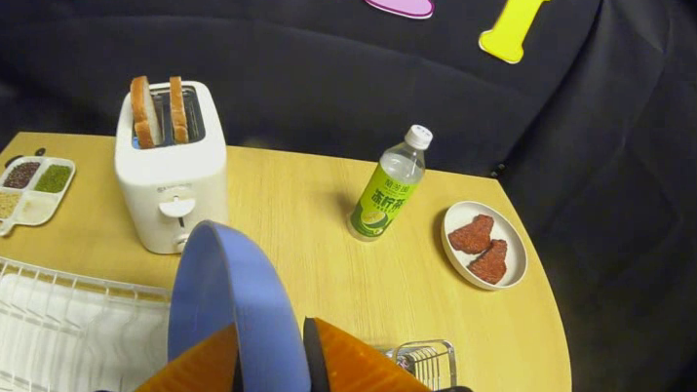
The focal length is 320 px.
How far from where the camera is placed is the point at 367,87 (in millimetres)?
592

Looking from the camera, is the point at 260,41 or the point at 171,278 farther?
the point at 260,41

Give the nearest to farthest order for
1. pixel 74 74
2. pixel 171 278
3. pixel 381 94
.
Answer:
pixel 171 278 → pixel 74 74 → pixel 381 94

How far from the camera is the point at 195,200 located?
0.965ft

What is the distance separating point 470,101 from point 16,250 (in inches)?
36.73

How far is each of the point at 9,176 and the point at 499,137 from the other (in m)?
1.141

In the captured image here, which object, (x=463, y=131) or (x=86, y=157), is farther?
(x=463, y=131)

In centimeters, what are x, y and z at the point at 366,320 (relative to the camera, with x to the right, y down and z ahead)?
(2.9, 18.3, 38.5)

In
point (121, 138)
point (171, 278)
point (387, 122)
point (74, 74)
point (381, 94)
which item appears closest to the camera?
point (121, 138)

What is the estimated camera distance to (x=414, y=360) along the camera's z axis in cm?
35.0

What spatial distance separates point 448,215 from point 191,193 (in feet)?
1.422

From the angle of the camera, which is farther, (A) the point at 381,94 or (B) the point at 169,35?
(A) the point at 381,94

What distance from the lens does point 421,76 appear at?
1.980ft

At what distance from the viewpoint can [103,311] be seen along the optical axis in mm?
259

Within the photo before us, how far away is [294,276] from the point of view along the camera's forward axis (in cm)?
40.3

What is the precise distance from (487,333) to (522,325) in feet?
0.294

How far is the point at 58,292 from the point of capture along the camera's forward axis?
0.243 metres

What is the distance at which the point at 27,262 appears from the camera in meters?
0.246

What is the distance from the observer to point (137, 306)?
28.3 centimetres

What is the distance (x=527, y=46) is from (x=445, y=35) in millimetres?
263

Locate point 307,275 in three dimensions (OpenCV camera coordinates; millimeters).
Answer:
(-52, 121, 410)

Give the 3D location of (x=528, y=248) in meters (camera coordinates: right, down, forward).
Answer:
(0.396, 0.124, 0.602)

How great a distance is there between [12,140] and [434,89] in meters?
0.913
